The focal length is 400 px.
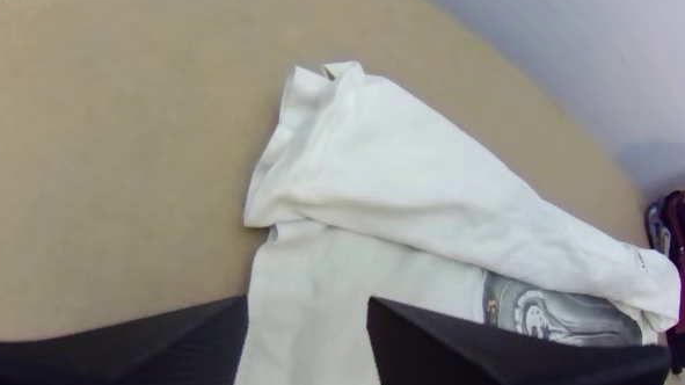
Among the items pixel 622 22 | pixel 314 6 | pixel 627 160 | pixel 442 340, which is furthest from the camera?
pixel 627 160

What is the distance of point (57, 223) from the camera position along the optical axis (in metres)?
0.17

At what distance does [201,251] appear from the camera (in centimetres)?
20.5

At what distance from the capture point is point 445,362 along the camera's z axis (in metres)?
0.06

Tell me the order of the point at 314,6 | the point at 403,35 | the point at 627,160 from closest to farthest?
the point at 314,6 → the point at 403,35 → the point at 627,160

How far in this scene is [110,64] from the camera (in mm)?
216

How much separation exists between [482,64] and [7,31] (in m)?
0.47

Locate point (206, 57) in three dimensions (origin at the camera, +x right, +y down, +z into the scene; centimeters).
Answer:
(-9.2, -9.4, 25.5)

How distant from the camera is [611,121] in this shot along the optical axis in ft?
1.94

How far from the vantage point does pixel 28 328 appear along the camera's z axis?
0.14 meters

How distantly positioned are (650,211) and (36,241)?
858 millimetres

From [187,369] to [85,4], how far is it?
278 mm

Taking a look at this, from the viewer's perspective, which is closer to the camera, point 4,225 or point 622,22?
point 4,225

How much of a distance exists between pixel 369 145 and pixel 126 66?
163 mm

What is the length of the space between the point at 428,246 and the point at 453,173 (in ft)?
0.17

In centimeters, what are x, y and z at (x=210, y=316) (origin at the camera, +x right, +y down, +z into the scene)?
(-2.7, 2.6, 7.7)

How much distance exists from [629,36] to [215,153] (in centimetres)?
59.2

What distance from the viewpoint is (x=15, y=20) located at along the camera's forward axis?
18.9 cm

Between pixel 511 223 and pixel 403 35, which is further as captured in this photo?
pixel 403 35

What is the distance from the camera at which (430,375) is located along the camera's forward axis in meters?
0.07

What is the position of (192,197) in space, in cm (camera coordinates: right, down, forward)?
(-8.4, 0.3, 21.4)

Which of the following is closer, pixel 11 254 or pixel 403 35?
pixel 11 254

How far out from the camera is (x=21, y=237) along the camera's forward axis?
15.6 centimetres
